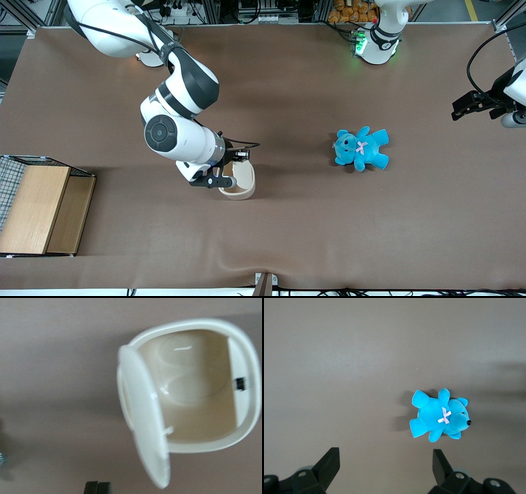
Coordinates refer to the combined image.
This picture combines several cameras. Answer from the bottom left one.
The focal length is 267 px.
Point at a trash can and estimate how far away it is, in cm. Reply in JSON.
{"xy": [248, 390], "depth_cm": 23.7}
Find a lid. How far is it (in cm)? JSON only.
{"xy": [142, 418], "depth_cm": 22.1}
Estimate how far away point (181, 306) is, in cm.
35.7
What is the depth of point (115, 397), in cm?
42.8
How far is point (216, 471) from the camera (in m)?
0.41
